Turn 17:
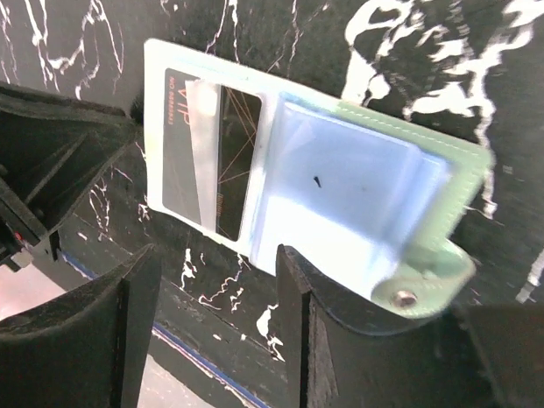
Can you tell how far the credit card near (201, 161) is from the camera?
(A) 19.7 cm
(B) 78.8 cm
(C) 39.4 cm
A
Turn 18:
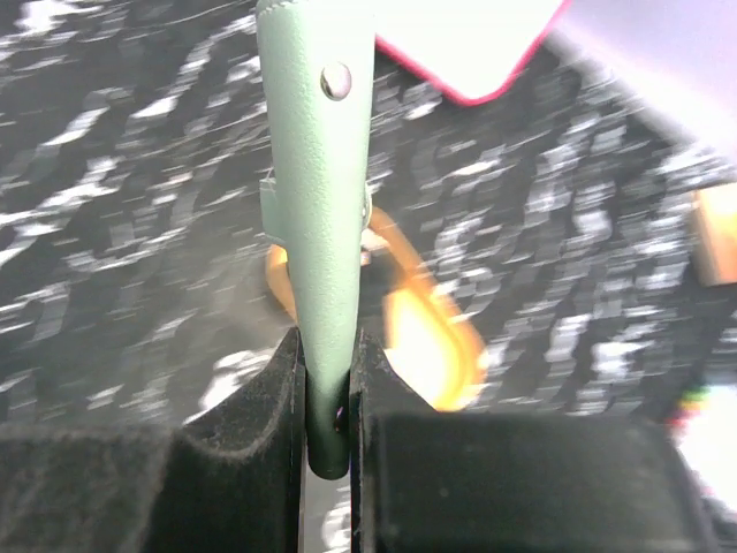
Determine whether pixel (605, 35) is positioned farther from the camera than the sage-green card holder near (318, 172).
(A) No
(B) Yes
B
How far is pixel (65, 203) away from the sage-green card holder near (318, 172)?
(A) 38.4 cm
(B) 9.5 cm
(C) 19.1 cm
A
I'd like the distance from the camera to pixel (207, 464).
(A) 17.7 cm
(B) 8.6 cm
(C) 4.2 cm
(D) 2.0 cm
C
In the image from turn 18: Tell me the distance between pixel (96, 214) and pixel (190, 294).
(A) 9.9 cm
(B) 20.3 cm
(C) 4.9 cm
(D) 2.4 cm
A
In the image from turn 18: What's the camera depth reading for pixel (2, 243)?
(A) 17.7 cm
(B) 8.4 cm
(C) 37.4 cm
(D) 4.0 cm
C
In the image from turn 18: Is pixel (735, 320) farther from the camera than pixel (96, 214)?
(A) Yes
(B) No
A
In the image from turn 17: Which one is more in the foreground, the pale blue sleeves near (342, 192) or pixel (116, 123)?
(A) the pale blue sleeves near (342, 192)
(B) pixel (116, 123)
A
